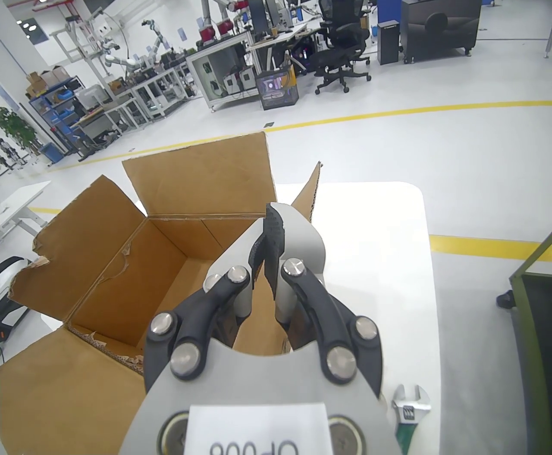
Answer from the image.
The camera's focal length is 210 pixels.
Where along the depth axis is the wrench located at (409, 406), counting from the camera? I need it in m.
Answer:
0.240 metres
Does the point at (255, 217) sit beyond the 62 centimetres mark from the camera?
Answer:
no
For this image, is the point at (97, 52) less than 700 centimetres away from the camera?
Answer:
yes
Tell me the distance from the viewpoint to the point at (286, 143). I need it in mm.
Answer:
2079 millimetres
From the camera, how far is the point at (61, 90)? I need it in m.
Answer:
4.469 metres
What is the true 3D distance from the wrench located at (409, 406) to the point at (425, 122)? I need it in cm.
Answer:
209.7 centimetres
